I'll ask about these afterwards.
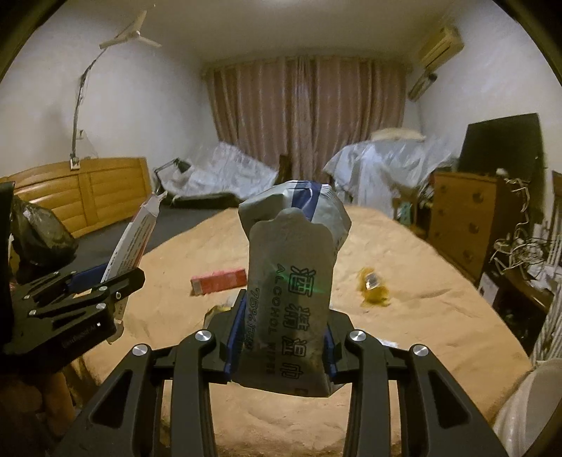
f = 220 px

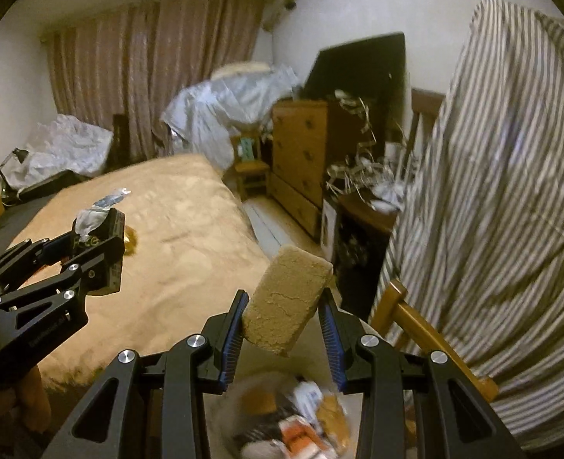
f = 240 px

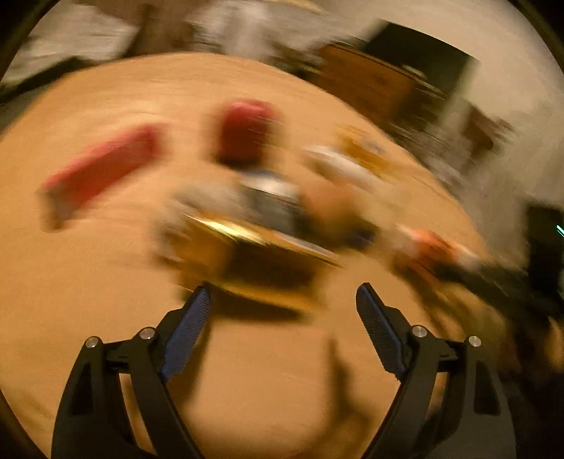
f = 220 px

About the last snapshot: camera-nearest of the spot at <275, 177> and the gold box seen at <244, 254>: The gold box seen at <244, 254>
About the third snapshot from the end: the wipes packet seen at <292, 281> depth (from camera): 79 mm
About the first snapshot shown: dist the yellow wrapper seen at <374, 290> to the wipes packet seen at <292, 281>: 373 mm
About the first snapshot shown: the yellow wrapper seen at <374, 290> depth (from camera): 391 mm
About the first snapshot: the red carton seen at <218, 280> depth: 462 mm
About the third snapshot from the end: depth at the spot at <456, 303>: 319 mm
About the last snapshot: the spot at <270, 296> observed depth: 115 mm
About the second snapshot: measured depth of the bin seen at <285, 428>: 256 mm
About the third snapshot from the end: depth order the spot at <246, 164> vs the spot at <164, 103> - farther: The spot at <246, 164>
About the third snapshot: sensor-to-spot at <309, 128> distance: 350 mm
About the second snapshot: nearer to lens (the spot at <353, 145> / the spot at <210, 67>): The spot at <353, 145>
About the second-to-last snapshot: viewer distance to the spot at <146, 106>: 2008 mm
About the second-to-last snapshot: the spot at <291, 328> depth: 99 mm
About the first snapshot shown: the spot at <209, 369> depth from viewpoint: 61 mm
